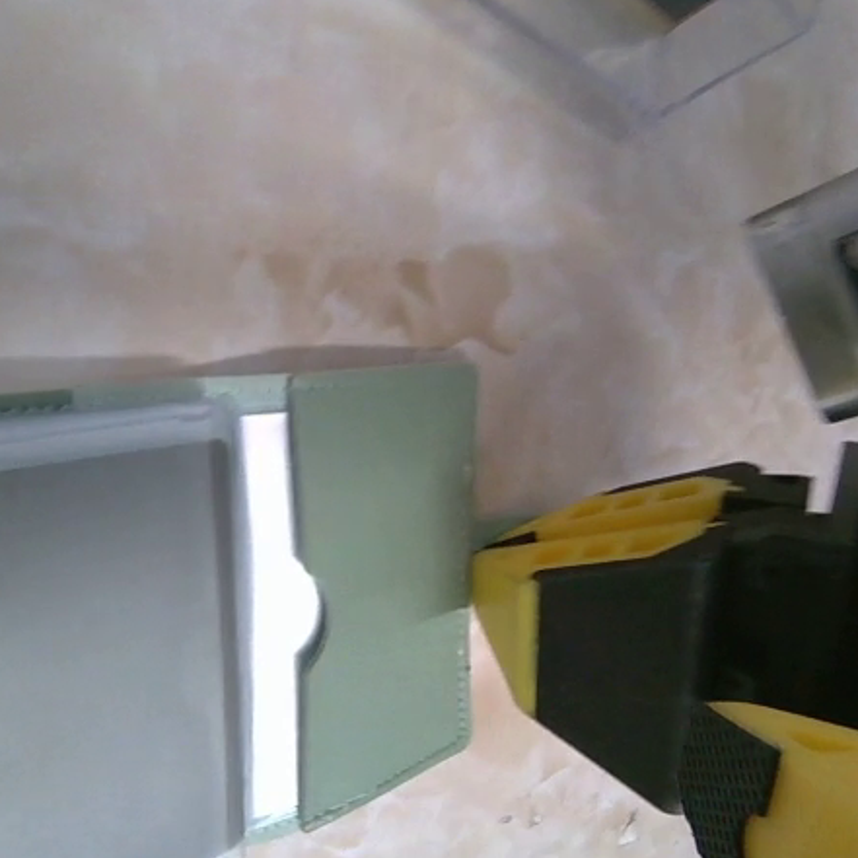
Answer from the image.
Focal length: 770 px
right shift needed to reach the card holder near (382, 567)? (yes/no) Yes
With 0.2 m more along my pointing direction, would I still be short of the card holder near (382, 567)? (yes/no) No
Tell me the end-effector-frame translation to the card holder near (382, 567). 0.014 m right, then 0.033 m down, then 0.085 m forward
